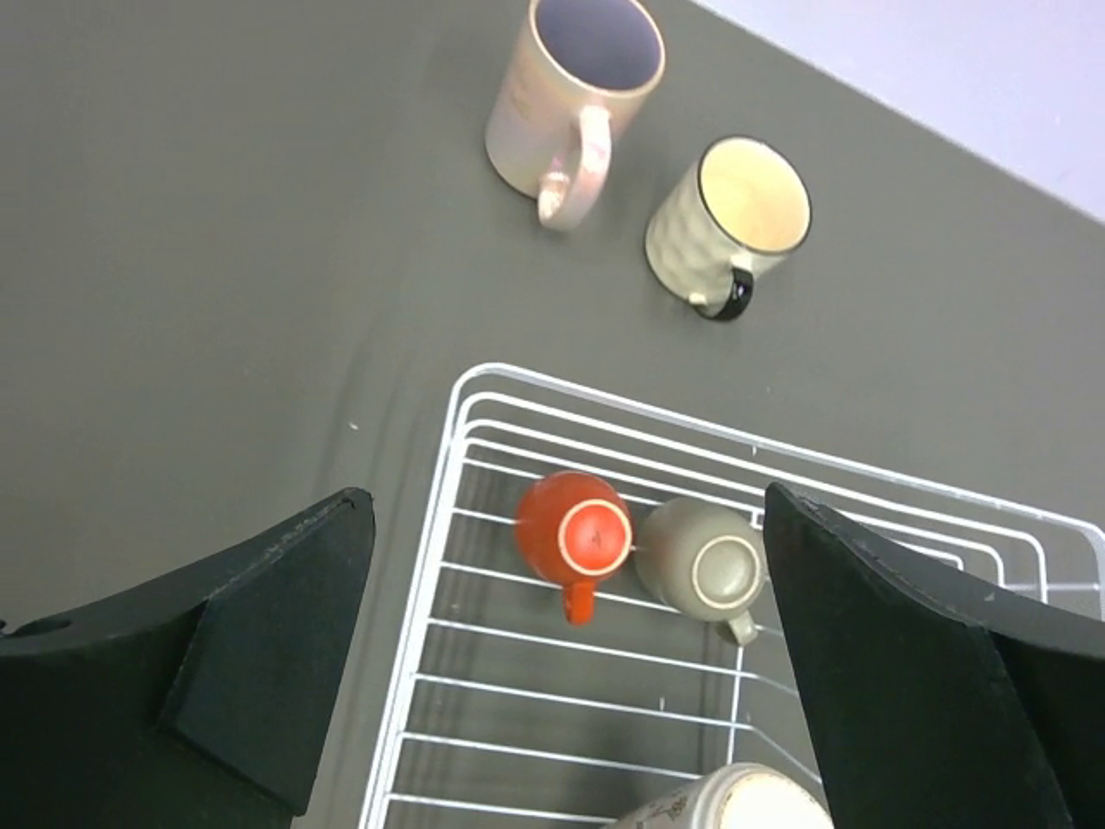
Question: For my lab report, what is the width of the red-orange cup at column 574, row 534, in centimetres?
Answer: Looks like 5.9 cm.

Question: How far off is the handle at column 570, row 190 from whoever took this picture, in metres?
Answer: It's about 0.405 m away.

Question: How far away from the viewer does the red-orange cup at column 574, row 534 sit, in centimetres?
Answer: It's 33.8 cm away.

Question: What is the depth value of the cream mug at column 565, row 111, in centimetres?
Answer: I'd say 39.6 cm.

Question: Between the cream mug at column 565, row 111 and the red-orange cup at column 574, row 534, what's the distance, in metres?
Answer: Best guess: 0.246 m.

